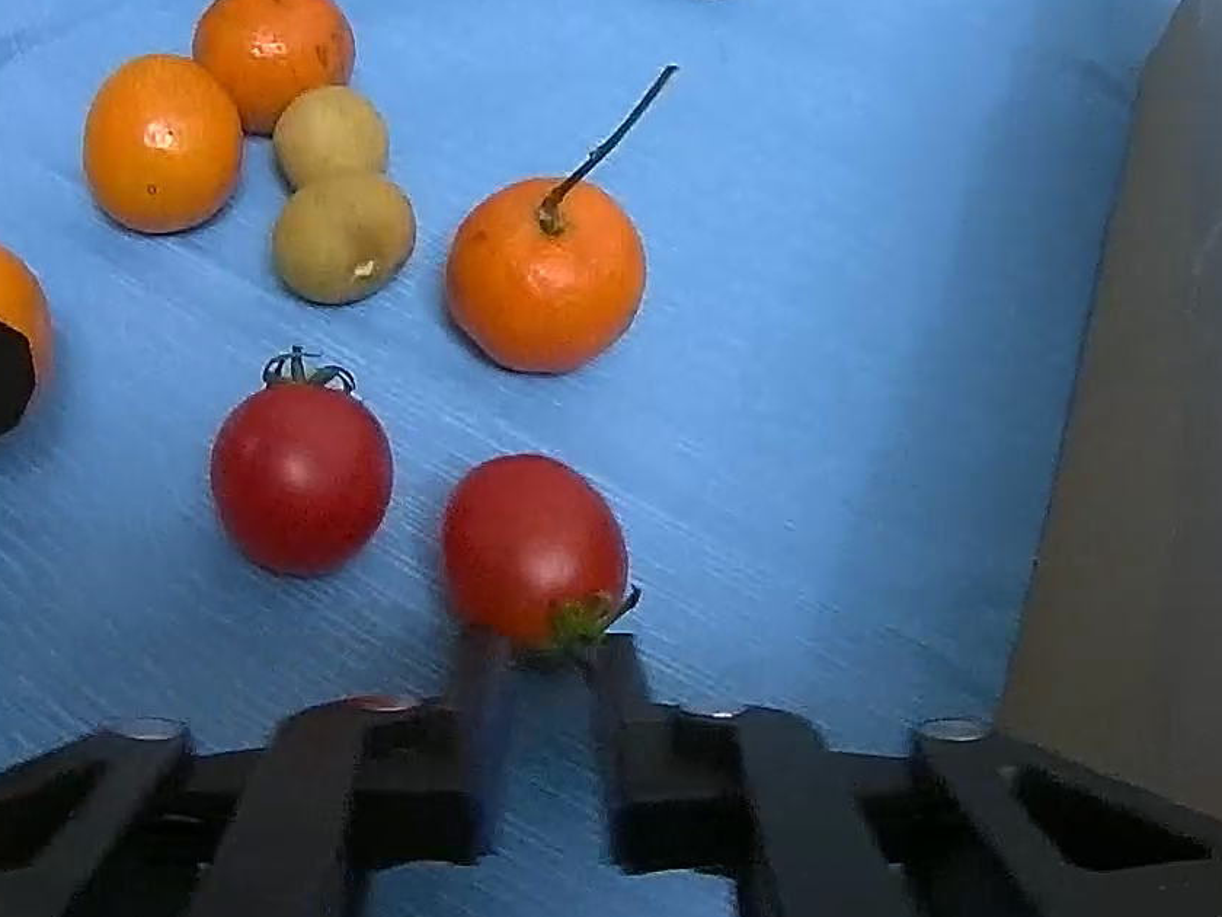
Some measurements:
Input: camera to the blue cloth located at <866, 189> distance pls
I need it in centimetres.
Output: Close to 26.7 centimetres.
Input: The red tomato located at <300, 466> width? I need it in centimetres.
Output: Something like 3.1 centimetres.
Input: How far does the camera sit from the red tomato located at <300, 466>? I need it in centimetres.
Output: It's about 17.2 centimetres away.
